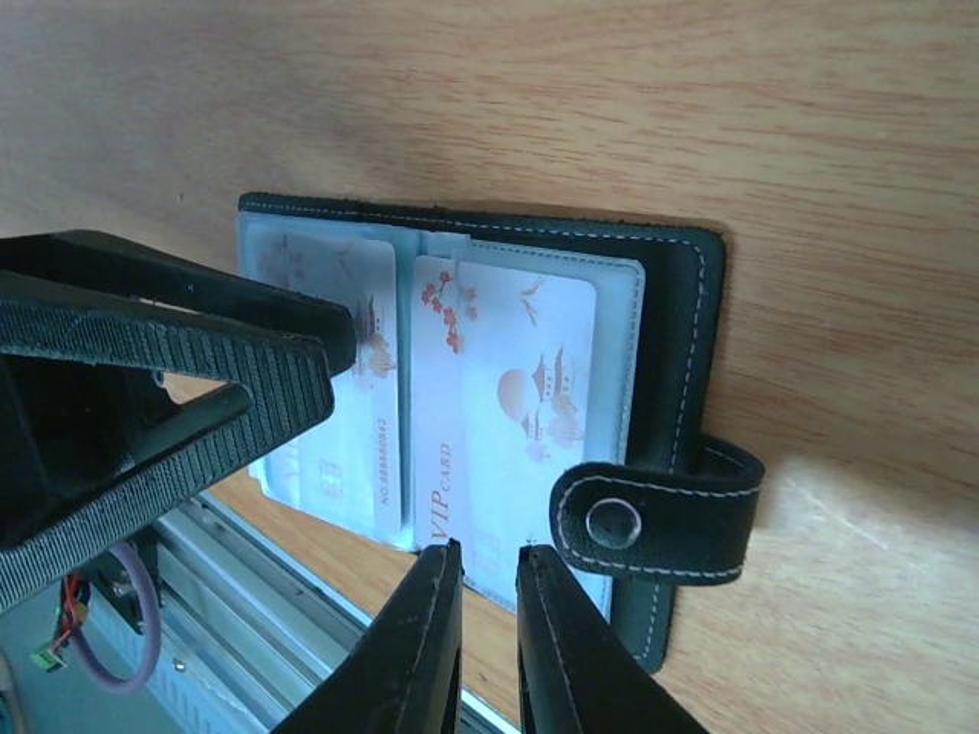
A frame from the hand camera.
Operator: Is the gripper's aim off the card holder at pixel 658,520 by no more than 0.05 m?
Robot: yes
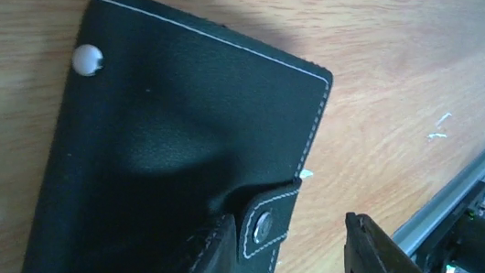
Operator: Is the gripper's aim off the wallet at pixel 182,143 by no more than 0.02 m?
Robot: no
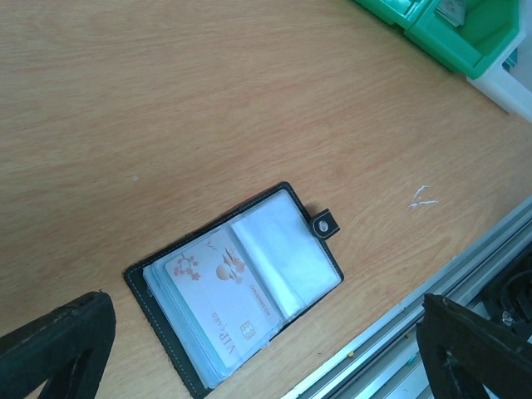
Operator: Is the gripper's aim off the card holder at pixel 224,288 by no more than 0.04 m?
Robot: no
